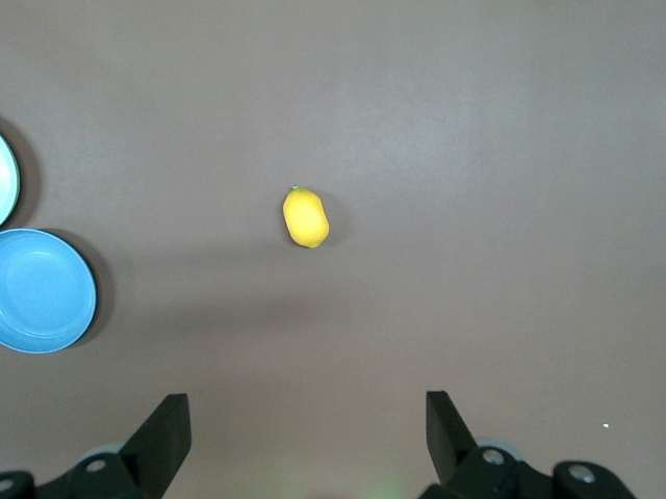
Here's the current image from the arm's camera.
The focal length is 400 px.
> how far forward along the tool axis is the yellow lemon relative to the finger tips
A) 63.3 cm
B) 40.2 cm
B
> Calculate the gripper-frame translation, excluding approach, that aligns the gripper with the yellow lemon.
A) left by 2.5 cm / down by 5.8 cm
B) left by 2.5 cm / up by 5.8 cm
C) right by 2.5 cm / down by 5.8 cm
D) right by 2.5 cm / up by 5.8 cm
B
